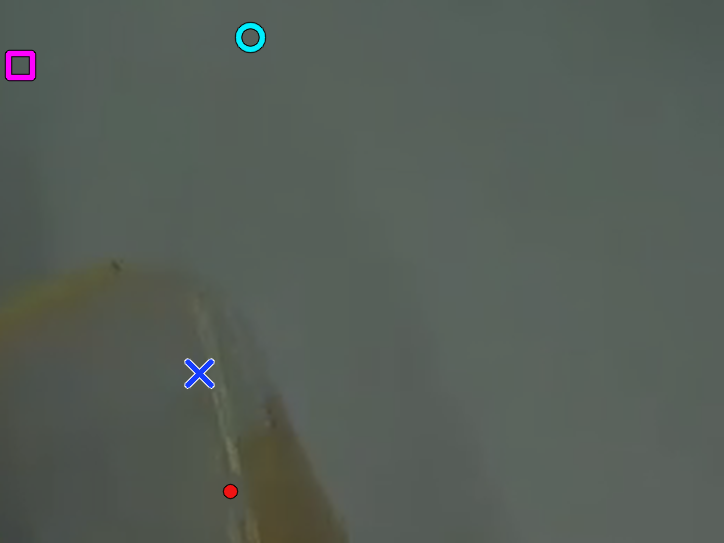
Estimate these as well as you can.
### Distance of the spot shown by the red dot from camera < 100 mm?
no

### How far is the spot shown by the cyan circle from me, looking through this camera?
304 mm

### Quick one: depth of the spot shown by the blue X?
211 mm

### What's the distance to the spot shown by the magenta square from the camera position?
319 mm

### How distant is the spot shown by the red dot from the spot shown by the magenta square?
302 mm

